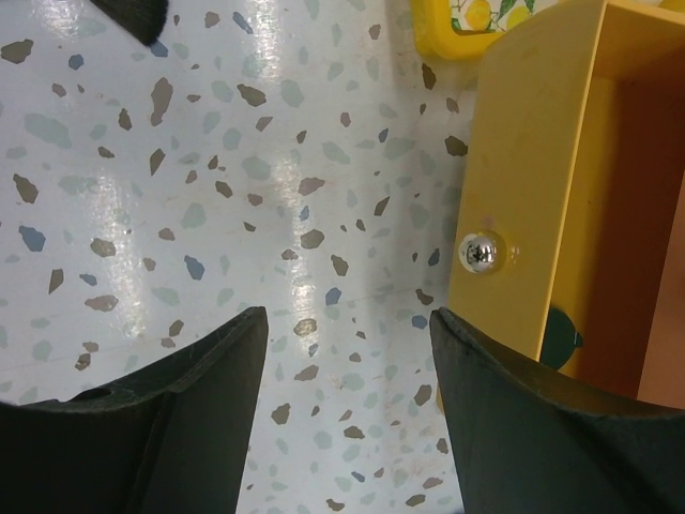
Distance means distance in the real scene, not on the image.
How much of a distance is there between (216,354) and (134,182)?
0.764 ft

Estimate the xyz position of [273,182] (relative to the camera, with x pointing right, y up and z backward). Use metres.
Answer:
(-0.057, 0.059, -0.308)

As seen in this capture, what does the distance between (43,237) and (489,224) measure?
0.281m

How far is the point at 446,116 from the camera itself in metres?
0.332

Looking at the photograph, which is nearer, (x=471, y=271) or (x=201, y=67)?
(x=471, y=271)

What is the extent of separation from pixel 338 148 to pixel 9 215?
0.733 ft

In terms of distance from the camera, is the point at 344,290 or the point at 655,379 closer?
the point at 655,379

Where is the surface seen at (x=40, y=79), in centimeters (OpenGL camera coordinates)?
(-19.2, 11.4, -25.7)

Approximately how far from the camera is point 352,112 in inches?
12.31

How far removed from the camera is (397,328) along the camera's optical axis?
1.184ft

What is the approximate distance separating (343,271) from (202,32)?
19.3 centimetres

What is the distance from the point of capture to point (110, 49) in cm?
26.4

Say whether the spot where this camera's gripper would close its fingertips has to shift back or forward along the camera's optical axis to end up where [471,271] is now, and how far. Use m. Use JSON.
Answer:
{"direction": "forward", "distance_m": 0.060}

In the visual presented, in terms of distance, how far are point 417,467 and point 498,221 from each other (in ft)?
0.945

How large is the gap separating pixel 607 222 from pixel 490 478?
24.0cm

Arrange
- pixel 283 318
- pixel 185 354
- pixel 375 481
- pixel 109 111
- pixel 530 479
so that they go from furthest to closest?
1. pixel 375 481
2. pixel 283 318
3. pixel 109 111
4. pixel 185 354
5. pixel 530 479

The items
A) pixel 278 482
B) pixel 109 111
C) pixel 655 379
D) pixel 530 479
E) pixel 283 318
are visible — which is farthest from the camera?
pixel 278 482

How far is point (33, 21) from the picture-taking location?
25.1cm

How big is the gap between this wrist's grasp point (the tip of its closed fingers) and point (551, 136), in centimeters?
11.5

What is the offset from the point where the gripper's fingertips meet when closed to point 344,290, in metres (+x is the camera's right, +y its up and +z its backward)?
(-0.004, -0.004, -0.191)

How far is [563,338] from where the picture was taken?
0.270m

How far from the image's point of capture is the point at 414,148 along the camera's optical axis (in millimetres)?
331

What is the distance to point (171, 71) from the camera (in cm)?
27.6

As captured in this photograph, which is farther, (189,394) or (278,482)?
(278,482)

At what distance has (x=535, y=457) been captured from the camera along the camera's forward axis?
2.52 inches

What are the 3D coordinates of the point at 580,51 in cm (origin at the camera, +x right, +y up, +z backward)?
(9.0, 8.3, -16.4)

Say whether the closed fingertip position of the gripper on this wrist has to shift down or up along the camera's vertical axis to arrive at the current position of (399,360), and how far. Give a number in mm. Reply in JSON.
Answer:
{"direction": "down", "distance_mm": 67}
